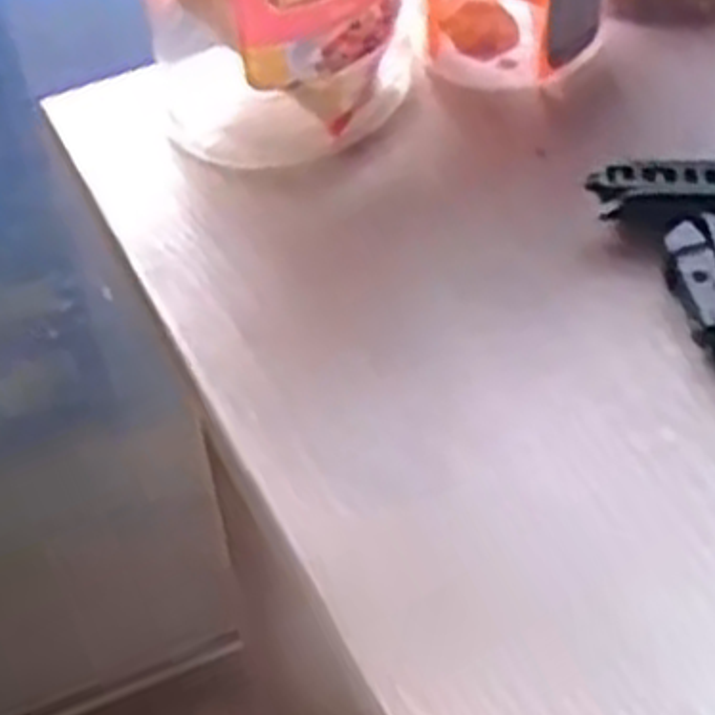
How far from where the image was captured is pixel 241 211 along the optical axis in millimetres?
583

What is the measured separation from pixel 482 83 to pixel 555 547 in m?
0.227

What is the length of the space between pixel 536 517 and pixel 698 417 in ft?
0.220

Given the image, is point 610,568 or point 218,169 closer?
point 610,568

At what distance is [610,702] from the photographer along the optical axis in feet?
1.365

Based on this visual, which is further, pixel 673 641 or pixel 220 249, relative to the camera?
pixel 220 249

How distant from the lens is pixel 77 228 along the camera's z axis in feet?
2.963

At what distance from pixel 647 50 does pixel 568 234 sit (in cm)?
11.5

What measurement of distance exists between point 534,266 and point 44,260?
1.515ft

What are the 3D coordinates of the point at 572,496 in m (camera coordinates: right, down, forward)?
(0.071, 0.046, 0.474)

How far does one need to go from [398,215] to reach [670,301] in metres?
0.131

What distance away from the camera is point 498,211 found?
1.925 feet

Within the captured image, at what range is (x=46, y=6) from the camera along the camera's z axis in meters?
1.116

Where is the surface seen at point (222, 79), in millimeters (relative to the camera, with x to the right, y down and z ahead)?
(-57, -119, 615)

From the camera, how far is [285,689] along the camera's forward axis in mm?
1234

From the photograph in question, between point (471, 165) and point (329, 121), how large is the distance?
0.206ft

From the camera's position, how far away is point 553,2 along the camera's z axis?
57.8cm

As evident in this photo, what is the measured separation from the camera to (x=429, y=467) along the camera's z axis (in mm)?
496

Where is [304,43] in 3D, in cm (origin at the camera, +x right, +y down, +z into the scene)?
(-2.0, -12.1, 55.3)

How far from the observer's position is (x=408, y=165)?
0.606m
